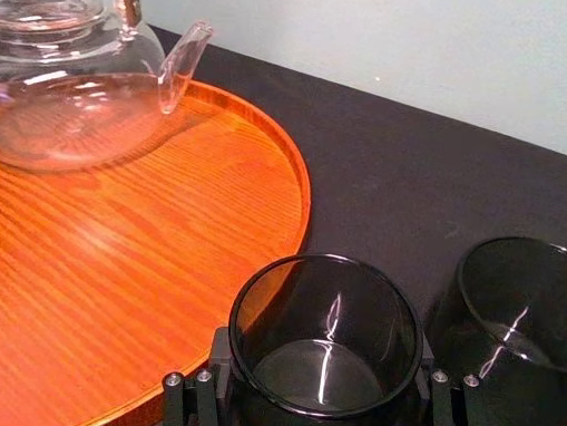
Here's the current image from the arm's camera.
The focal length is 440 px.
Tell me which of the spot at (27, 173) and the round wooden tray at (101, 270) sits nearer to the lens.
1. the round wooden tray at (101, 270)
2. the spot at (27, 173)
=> 1. the round wooden tray at (101, 270)
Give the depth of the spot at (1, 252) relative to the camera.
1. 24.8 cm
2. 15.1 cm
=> 1. 24.8 cm
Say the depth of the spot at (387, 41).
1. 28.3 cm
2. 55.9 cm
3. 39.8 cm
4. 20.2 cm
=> 3. 39.8 cm
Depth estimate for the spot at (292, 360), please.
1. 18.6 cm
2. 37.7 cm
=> 1. 18.6 cm
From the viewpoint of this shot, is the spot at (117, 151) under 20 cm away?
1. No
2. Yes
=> 1. No
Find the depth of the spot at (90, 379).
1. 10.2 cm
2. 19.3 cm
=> 2. 19.3 cm
